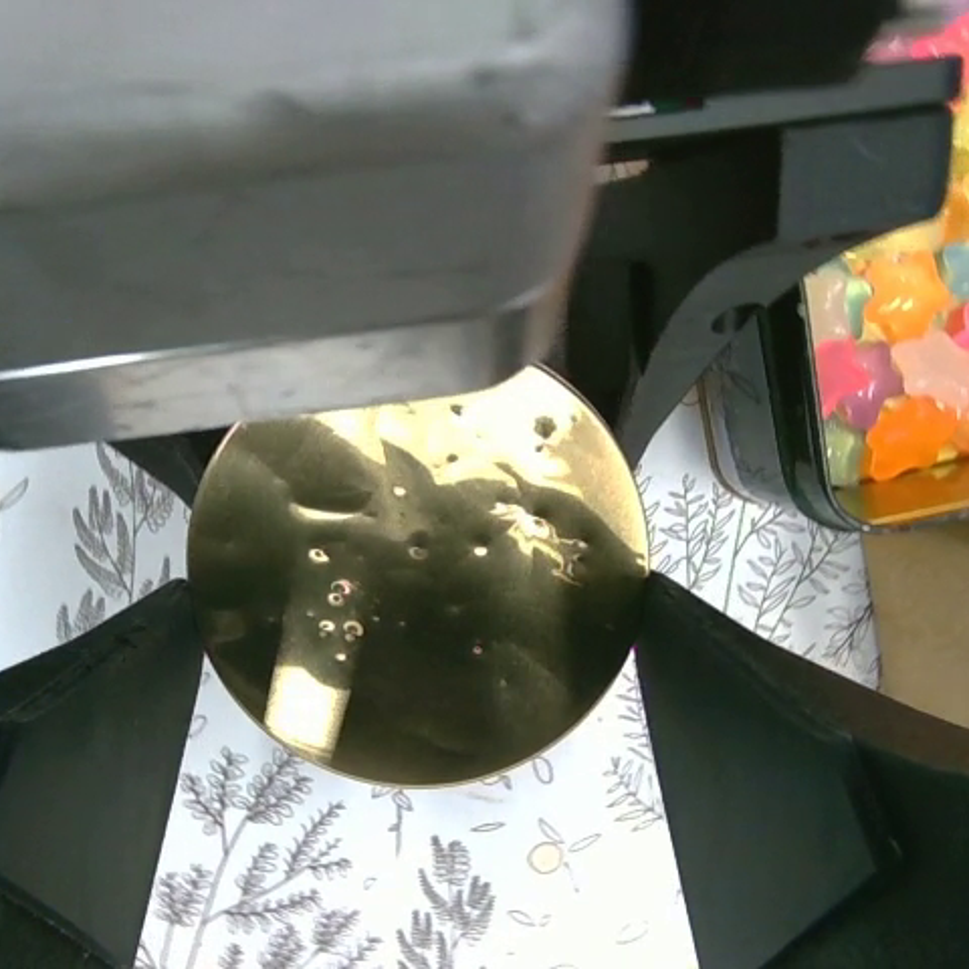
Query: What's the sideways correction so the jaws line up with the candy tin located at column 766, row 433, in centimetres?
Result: right: 7.0 centimetres
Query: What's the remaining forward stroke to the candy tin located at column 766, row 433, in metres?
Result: 0.033 metres
